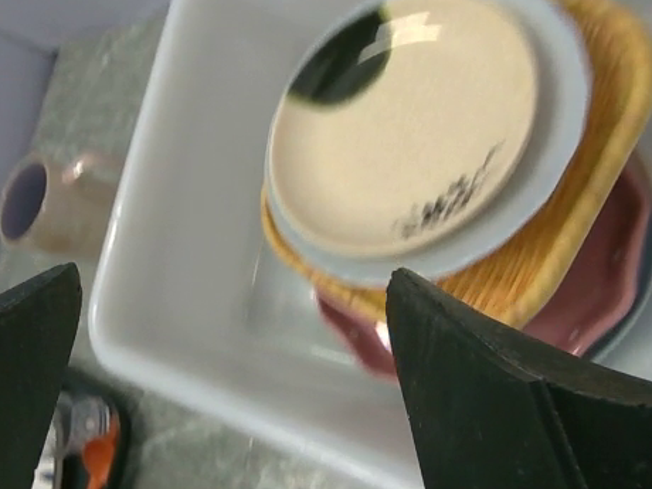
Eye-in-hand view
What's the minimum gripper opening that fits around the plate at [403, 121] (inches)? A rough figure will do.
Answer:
6 in.
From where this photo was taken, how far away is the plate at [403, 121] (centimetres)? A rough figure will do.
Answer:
30 cm.
